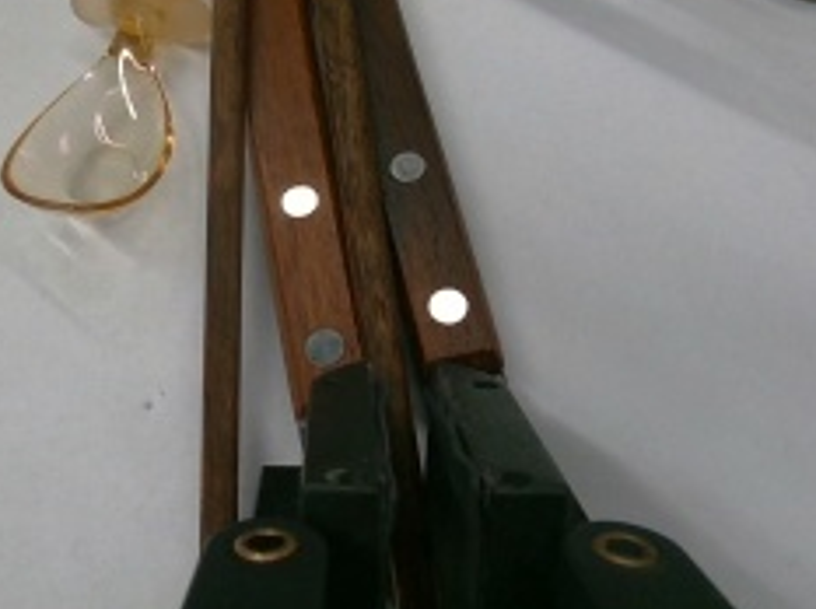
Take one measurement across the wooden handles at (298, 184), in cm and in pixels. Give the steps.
True size ≈ 1.0 cm
Edge pixels: (260, 191), (329, 180)
Size in the image = sqrt((329 - 260)^2 + (191 - 180)^2) = 70 px
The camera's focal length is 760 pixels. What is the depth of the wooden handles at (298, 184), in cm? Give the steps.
Depth = focal length * true size / size in the image = 760 * 1.0 / 70 = 10.9 cm
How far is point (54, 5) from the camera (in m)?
0.161
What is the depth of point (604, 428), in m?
0.117
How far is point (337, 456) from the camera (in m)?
0.076
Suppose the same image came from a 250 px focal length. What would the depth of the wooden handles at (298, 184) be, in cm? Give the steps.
Depth = focal length * true size / size in the image = 250 * 1.0 / 70 = 3.6 cm
